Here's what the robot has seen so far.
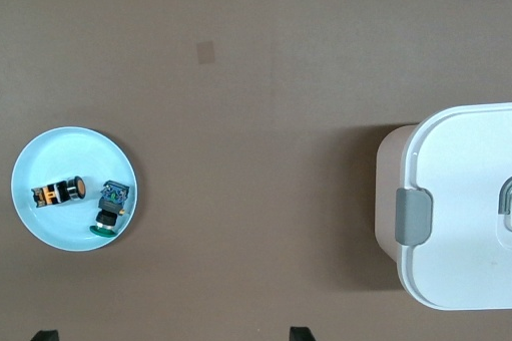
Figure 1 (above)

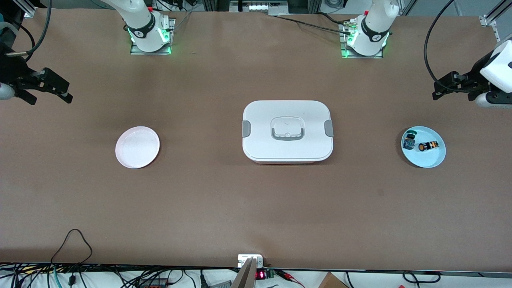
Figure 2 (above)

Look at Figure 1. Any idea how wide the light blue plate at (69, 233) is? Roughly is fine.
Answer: Roughly 19cm.
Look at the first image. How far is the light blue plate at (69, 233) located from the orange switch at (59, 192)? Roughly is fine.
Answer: Roughly 8cm.
